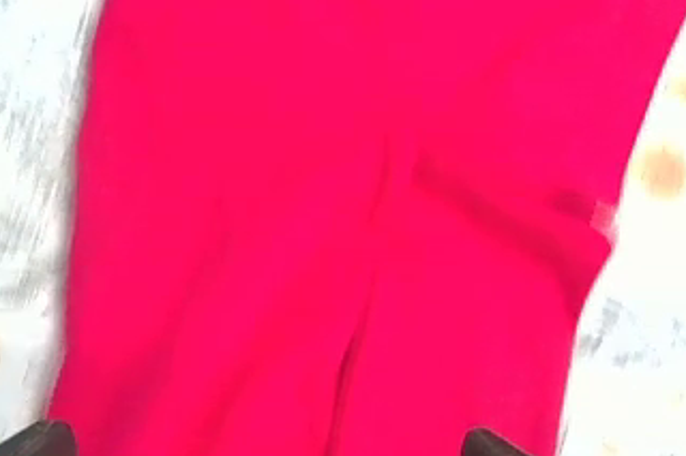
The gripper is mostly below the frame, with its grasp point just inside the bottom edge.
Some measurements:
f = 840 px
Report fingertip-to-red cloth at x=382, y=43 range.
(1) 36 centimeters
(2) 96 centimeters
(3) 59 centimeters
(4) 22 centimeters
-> (4) 22 centimeters
